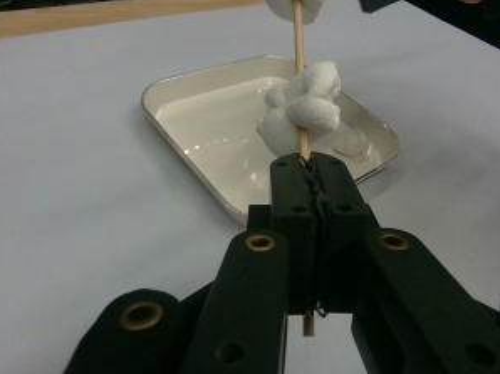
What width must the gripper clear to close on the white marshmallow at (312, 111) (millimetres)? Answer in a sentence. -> From the image, the width of the white marshmallow at (312, 111) is estimated at 11 mm.
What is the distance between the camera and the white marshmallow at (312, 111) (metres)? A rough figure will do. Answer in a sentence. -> The camera sees the white marshmallow at (312, 111) at a depth of 0.11 m.
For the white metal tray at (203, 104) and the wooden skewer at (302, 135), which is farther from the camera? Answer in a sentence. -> When the white metal tray at (203, 104) and the wooden skewer at (302, 135) are compared by camera distance, the farther is the white metal tray.
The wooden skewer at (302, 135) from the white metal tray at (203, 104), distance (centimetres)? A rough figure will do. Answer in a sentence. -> Measured point to point, the wooden skewer at (302, 135) and the white metal tray at (203, 104) are 18 cm apart.
